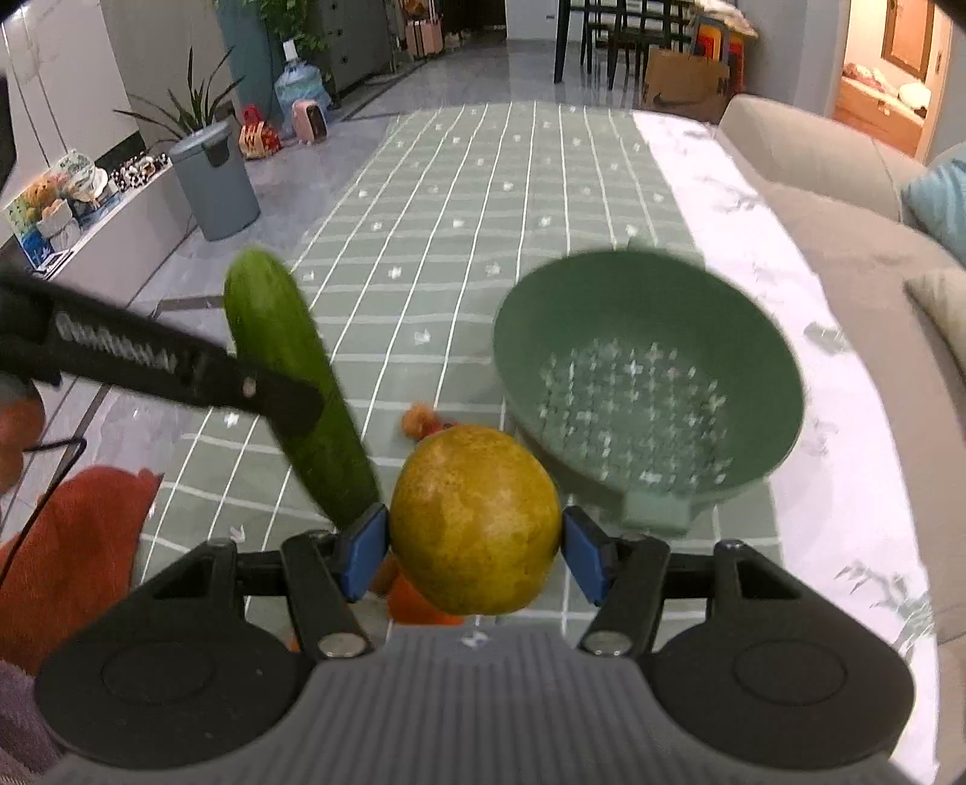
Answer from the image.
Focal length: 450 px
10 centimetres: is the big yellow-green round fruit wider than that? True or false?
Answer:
False
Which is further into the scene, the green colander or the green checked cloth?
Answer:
green checked cloth
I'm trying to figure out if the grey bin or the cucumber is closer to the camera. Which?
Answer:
cucumber
